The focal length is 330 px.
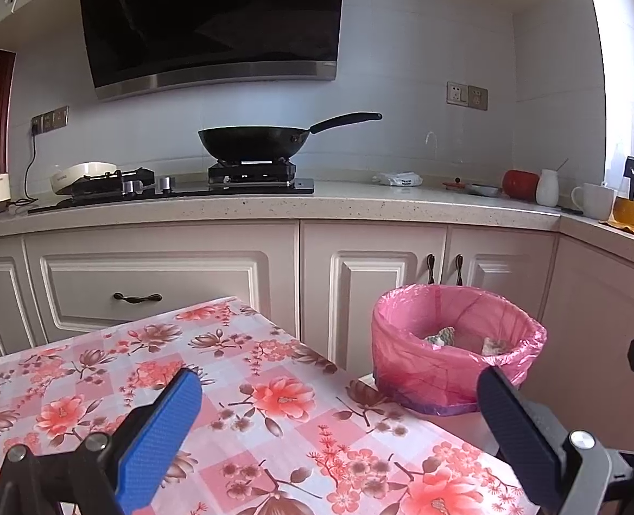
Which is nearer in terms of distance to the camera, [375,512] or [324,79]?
[375,512]

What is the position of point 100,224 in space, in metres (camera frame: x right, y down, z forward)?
(-0.457, -0.075, 0.599)

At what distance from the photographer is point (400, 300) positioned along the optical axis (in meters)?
0.520

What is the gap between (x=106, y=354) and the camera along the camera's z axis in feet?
1.420

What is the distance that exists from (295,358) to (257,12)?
3.262 ft

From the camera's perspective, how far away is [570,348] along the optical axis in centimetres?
57.5

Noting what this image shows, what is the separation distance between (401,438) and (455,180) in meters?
0.979

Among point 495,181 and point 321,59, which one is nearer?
point 321,59

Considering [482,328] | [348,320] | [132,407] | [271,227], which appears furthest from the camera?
[348,320]

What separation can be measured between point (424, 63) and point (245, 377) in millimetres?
1191

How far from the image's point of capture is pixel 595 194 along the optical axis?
0.615 meters

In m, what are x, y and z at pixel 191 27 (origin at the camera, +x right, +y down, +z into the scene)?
(-0.414, -0.745, 0.839)

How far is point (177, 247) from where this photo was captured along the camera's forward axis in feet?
2.100

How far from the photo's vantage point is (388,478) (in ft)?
0.832

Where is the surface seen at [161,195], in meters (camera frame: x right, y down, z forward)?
(-0.334, -0.136, 0.657)

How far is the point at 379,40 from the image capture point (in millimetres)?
1028

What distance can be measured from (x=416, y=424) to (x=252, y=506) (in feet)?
0.646

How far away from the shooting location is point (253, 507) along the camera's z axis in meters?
0.222

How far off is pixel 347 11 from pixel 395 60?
0.267 m

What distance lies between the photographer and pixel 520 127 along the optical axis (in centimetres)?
107.4

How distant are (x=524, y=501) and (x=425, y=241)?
51.4 centimetres

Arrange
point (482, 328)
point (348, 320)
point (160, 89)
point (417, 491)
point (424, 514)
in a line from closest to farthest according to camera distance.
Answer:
point (424, 514), point (417, 491), point (482, 328), point (348, 320), point (160, 89)

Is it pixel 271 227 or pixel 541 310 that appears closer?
pixel 271 227
